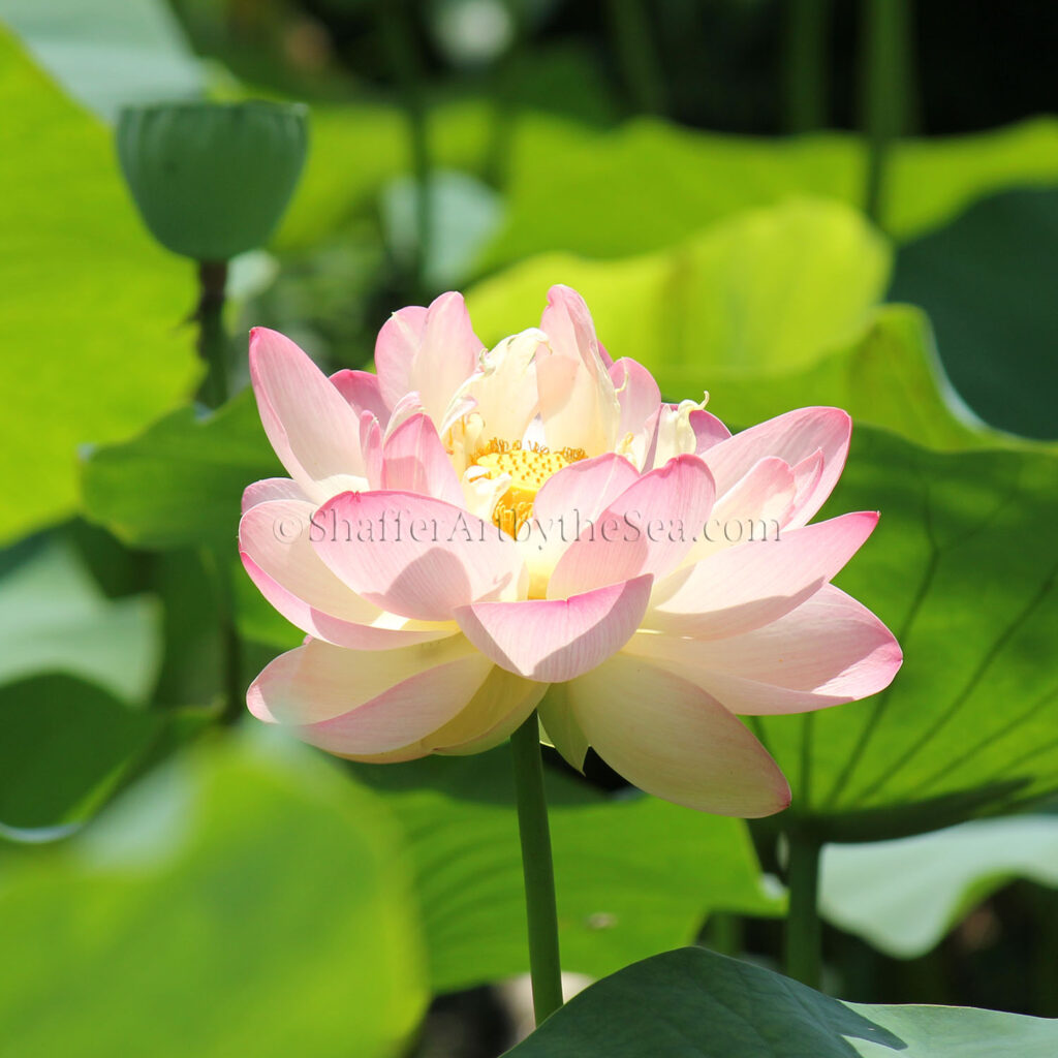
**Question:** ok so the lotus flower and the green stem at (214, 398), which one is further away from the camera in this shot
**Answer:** green stem

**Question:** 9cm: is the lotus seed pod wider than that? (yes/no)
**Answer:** No

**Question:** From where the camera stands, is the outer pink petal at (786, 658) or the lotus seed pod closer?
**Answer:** outer pink petal

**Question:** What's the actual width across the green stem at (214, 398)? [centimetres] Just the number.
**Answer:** 1

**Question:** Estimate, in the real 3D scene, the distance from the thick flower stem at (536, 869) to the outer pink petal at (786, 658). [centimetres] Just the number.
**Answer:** 10

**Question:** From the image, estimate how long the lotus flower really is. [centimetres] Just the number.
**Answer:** 21

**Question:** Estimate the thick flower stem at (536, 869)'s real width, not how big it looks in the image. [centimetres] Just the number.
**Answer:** 1

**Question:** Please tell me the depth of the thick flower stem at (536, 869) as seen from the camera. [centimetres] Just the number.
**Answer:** 61

